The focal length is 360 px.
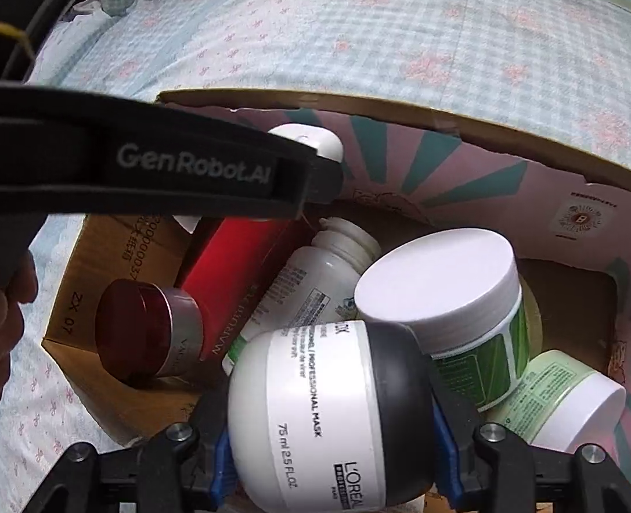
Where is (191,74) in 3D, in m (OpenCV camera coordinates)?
(-0.146, -0.213, 0.360)

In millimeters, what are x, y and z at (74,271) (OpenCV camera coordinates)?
(-139, 7, 171)

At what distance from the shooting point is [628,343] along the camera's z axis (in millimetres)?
133

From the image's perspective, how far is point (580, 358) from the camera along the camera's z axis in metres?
0.159

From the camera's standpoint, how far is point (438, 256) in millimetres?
137

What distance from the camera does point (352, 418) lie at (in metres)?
0.068

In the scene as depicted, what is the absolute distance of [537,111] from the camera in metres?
0.225

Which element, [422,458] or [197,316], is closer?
[422,458]

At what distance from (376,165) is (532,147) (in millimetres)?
83

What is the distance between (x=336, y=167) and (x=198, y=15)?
1.566 ft

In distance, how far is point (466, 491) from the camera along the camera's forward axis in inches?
2.29

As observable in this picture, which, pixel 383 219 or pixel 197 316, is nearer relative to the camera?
pixel 197 316

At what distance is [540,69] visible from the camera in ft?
0.787

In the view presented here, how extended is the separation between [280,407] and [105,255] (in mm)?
170

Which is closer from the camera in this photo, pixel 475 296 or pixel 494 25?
pixel 475 296

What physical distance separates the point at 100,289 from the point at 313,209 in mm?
147

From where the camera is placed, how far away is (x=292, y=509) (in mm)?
73
